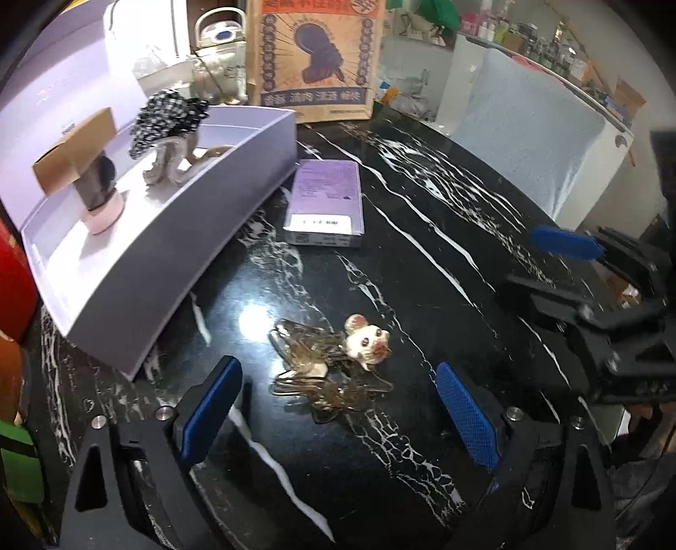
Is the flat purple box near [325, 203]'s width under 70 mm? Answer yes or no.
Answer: Yes
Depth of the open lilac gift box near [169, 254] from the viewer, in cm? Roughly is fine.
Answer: Around 12 cm.
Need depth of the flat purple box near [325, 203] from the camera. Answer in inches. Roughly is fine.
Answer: I'd estimate 7 in.
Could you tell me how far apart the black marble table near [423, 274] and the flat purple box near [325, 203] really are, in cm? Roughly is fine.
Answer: Looks like 8 cm.
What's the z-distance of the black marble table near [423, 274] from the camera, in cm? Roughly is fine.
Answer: The black marble table near [423, 274] sits about 17 cm away.
